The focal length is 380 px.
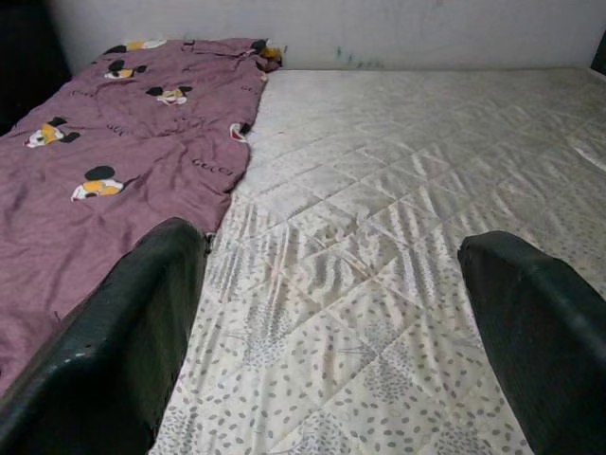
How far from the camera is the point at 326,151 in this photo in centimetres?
89.2

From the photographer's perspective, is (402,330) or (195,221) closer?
(402,330)

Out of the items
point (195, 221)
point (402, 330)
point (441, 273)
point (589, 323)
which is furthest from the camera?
point (195, 221)

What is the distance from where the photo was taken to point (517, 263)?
78mm

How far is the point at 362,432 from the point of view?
40.7 centimetres

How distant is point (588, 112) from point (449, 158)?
508 millimetres

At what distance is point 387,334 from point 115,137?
2.579 ft

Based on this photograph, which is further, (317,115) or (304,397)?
(317,115)

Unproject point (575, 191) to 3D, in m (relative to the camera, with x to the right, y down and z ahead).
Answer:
(0.529, -0.063, 0.755)

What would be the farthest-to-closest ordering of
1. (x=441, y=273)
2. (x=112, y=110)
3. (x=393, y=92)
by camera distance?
(x=393, y=92)
(x=112, y=110)
(x=441, y=273)

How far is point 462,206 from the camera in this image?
2.362 feet

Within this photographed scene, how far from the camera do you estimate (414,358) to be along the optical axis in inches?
18.64

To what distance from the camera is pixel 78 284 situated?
55.0cm

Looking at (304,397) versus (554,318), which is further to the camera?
(304,397)

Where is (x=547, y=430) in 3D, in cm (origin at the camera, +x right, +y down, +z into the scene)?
(4.4, 3.7, 7.0)

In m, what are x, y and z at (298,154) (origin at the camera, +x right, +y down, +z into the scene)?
(-0.012, -0.158, 0.882)

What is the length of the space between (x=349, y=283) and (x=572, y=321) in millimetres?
515

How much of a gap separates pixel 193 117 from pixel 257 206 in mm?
420

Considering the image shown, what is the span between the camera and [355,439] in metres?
0.402

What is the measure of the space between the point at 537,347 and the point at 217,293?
1.720 ft

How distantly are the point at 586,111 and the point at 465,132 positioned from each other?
0.383 m

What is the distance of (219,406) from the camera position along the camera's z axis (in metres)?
0.432

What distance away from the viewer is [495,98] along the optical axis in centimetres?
113.2
